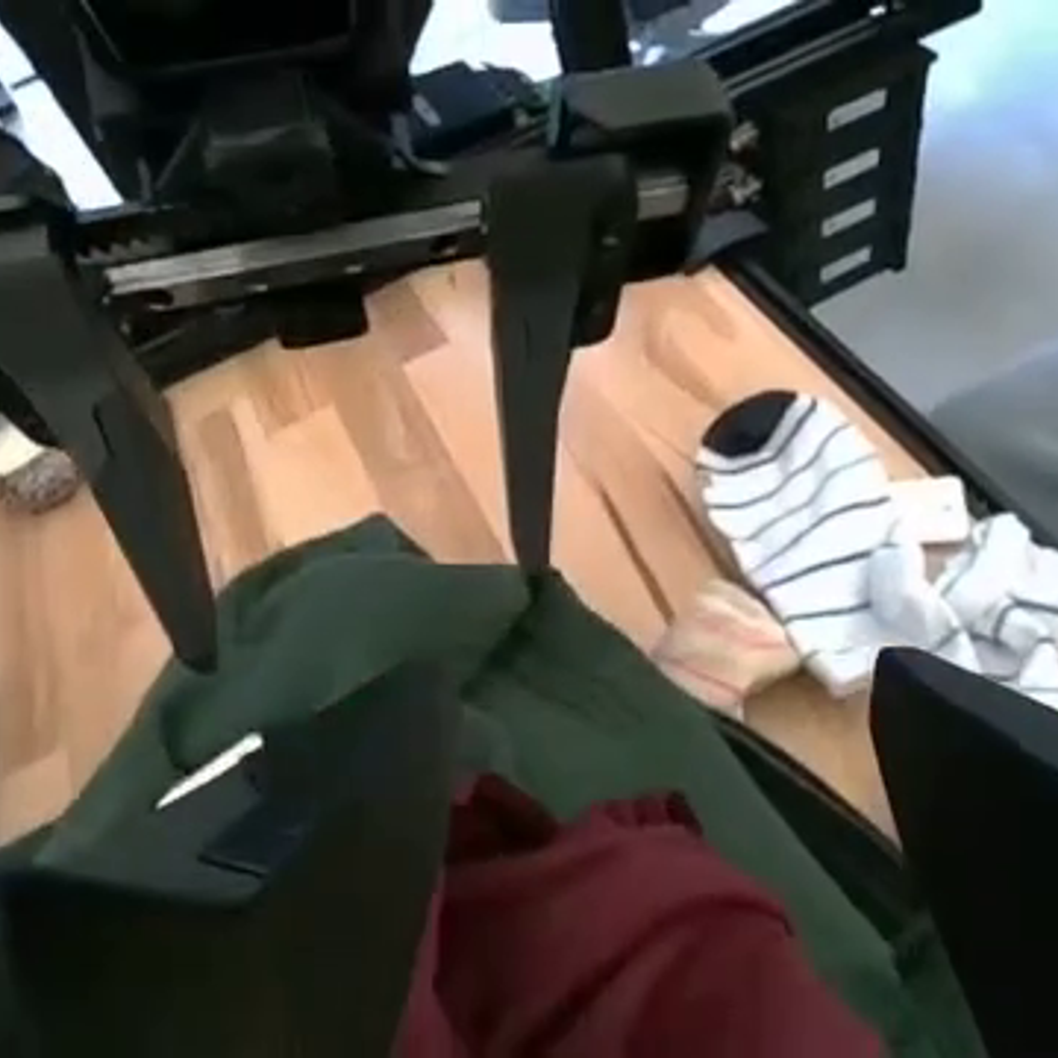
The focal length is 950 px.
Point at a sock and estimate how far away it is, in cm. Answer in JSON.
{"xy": [794, 480], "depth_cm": 42.8}
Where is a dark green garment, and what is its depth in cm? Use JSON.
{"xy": [351, 606], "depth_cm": 29.8}
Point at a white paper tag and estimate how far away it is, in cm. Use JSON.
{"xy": [933, 501], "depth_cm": 41.7}
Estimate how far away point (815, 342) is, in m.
0.508
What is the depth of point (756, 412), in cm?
45.1
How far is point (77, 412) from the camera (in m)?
0.178
